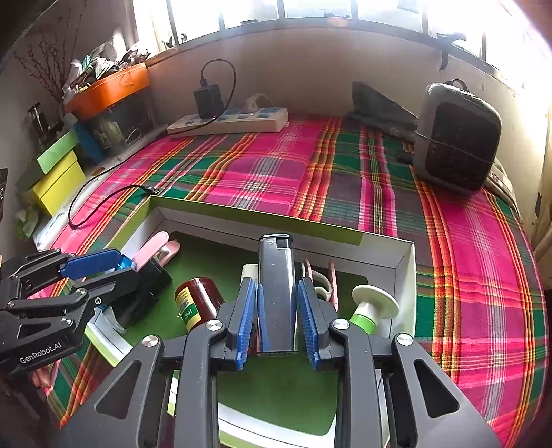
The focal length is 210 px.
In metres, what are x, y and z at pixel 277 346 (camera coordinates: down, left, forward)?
(0.060, -0.001, 0.099)

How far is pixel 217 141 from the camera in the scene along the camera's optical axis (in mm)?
344

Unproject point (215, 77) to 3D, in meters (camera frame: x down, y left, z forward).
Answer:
(-0.353, 0.136, 0.378)

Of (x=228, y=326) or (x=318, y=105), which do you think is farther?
(x=318, y=105)

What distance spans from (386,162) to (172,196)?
11.38 inches

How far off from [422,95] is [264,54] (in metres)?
0.320

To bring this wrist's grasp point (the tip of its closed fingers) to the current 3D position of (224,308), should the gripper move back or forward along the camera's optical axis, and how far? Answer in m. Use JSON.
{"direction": "back", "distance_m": 0.037}

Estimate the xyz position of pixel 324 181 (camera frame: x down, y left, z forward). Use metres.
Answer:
(-0.057, -0.056, 0.232)

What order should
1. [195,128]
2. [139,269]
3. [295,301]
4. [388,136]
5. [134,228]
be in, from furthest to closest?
[195,128], [388,136], [134,228], [139,269], [295,301]

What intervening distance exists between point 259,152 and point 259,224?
16.7 cm

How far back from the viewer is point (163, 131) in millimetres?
448

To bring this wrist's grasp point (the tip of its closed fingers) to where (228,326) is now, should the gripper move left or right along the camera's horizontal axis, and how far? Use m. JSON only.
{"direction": "left", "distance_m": 0.020}

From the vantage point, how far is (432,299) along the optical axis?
12.8cm

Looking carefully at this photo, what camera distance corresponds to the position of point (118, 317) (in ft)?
0.384

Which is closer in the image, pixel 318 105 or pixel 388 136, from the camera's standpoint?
pixel 388 136

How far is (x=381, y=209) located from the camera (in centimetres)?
19.7

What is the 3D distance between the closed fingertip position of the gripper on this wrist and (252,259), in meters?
0.048

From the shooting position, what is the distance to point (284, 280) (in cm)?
12.2

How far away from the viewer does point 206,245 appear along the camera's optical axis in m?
0.187

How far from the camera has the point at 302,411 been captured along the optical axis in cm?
9.3

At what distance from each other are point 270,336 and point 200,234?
0.411 feet

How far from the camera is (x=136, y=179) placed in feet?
0.972

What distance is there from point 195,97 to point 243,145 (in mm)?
170

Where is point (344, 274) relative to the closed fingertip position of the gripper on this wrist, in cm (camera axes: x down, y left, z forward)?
(-0.4, -5.2, 2.3)

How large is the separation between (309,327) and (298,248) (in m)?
0.090

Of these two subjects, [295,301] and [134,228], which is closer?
[295,301]

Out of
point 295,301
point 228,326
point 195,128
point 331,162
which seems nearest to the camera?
point 228,326
